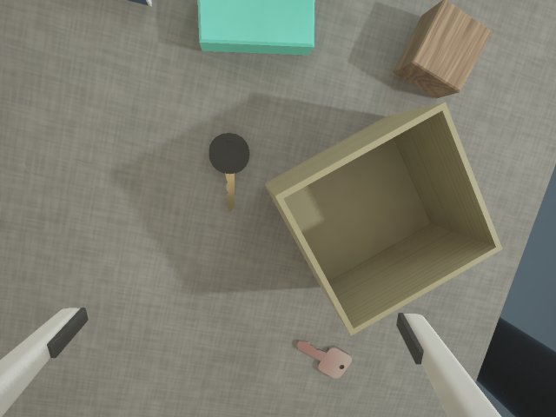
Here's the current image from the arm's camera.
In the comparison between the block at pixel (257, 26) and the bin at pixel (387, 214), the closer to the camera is the block.
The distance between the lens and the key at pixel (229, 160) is twenty-one centimetres.
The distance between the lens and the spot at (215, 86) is twenty centimetres.
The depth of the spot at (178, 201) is twenty-one centimetres.
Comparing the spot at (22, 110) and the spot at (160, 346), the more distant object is the spot at (160, 346).
